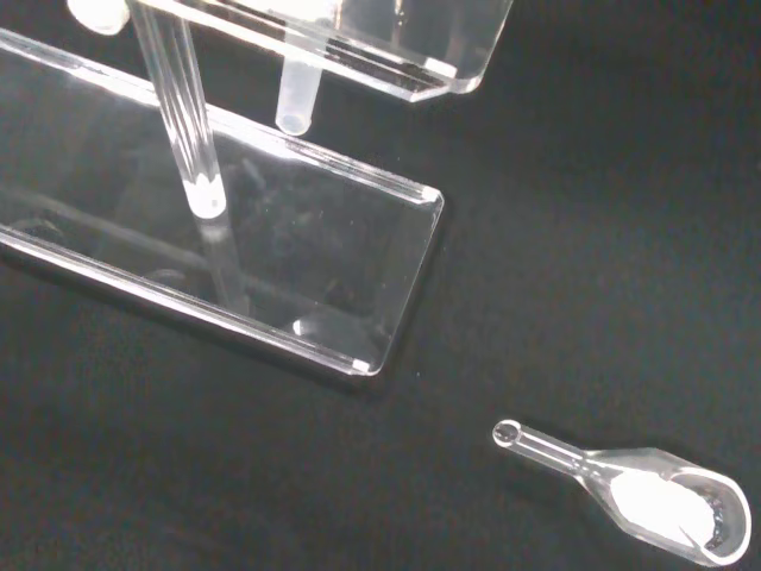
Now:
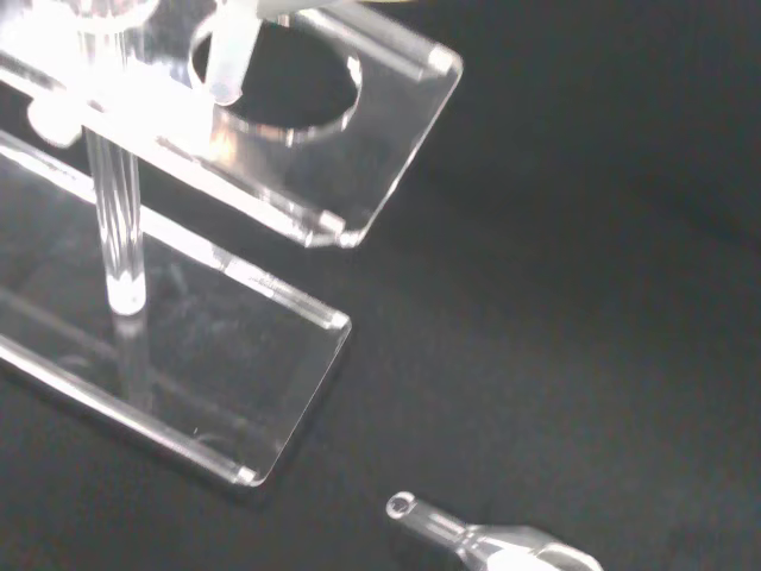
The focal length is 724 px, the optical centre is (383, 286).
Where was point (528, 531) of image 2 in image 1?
[655, 453]
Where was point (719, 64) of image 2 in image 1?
out of view
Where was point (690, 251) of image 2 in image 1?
out of view
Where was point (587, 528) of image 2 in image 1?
[719, 448]
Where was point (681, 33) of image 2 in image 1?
out of view
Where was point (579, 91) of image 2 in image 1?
out of view
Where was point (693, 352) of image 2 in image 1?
out of view
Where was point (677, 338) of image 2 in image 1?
out of view
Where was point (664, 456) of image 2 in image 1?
out of view
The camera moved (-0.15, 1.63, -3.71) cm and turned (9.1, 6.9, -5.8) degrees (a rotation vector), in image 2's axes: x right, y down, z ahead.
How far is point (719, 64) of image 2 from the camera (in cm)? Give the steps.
Match in image 1: out of view, so can't triangulate
Depth by eye ≈ 55.8 cm
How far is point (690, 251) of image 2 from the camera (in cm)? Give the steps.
Match in image 1: out of view, so can't triangulate
Depth by eye ≈ 45.6 cm
